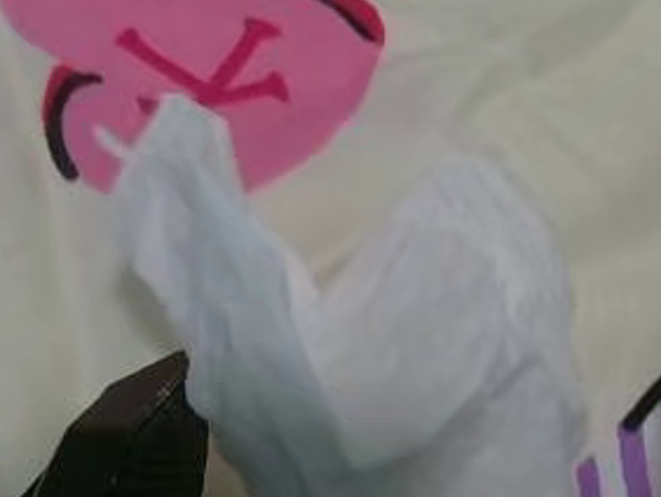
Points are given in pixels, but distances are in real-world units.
(1) What distance separates the point at (x=251, y=430) from the point at (x=655, y=212)?
Solution: The distance is about 9.9cm.
(2) What distance separates the point at (x=448, y=230) from the point at (x=376, y=73)?
Solution: The distance is about 6.9cm.
(3) What distance separates the point at (x=331, y=486) from the point at (x=591, y=214)?
Solution: The distance is about 8.5cm.
(4) What is the distance between the camera and the point at (x=331, y=486)?
Solution: Somewhere near 9.6cm.
(5) camera to the point at (x=251, y=430) distance pls
Solution: Close to 9.7cm.
(6) The point at (x=591, y=214) and the point at (x=448, y=230): which one is nearer to the camera?
Solution: the point at (x=448, y=230)
(7) Estimate how far from the lens the point at (x=505, y=186) is.
Solution: About 12.4cm.
